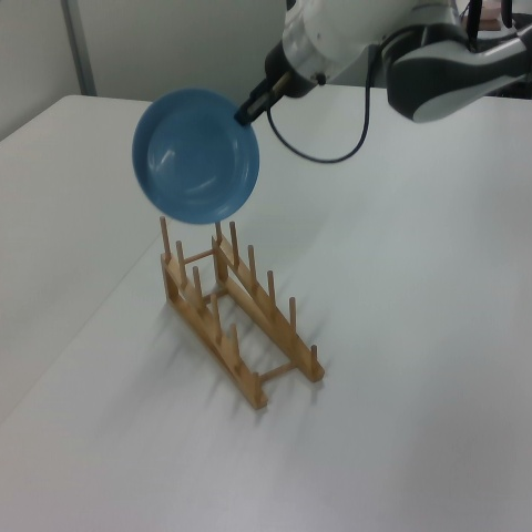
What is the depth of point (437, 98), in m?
0.764
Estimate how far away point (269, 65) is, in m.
0.874
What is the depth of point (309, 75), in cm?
83.4
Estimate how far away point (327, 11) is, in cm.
76.0
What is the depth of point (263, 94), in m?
0.901
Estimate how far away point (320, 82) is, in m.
0.832
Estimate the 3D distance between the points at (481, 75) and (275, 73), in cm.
25.4
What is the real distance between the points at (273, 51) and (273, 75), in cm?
3.2
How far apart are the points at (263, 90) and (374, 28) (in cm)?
19.2
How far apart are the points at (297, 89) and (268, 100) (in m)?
0.046
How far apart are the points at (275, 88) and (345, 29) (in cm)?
14.8
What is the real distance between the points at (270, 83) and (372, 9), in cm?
19.2
